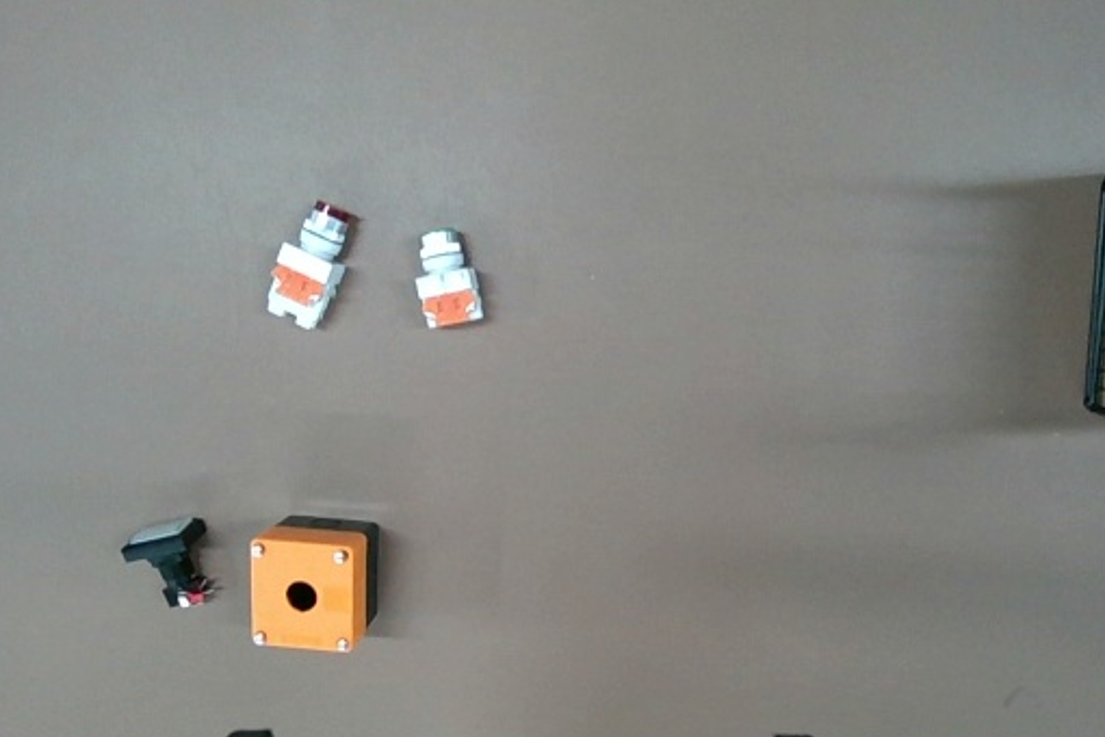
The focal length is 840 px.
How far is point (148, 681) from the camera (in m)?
0.663
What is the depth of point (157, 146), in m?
0.579
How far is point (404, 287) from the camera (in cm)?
59.0
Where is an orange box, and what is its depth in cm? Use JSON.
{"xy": [317, 562], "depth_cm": 57.1}
